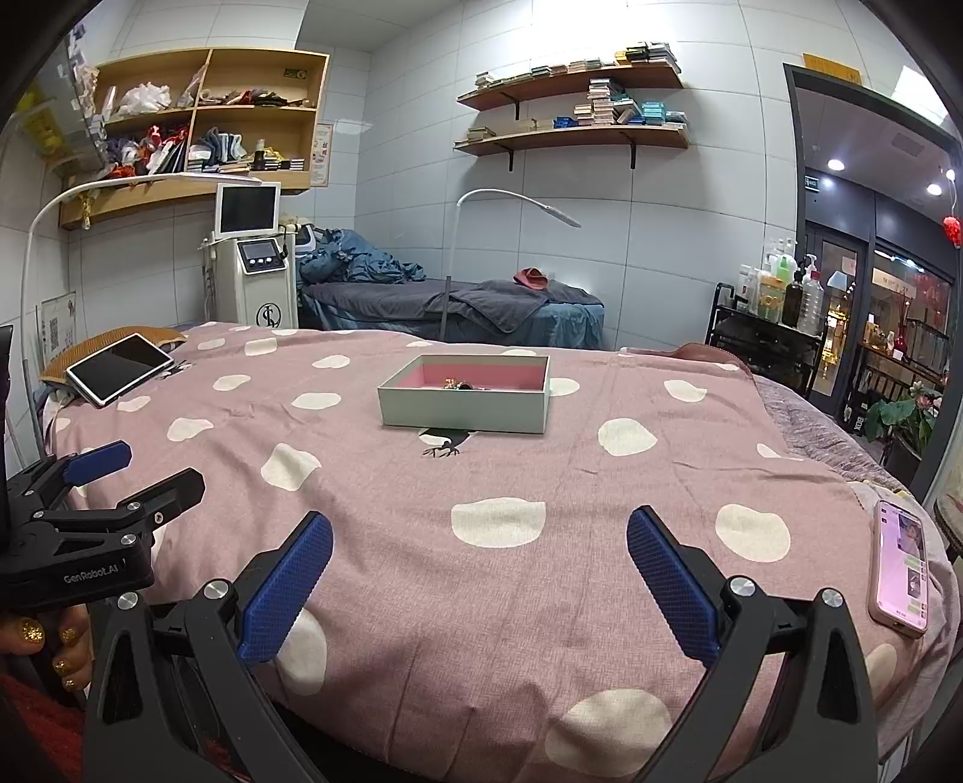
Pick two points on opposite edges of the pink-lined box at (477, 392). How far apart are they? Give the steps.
Actual size ~ 20.1 cm
Edges: (378, 390), (549, 395)
Size in pixels = sqrt((549 - 378)**2 + (395 - 390)**2) = 171 px
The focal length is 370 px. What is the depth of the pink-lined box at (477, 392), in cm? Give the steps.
Depth = focal length * actual size / size in pixels = 370 * 20.1 / 171 = 43.5 cm
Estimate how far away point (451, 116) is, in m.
1.812
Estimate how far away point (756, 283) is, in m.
0.799
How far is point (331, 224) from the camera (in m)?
2.653
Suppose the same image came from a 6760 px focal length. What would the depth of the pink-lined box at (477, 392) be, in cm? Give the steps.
Depth = focal length * actual size / size in pixels = 6760 * 20.1 / 171 = 794.6 cm
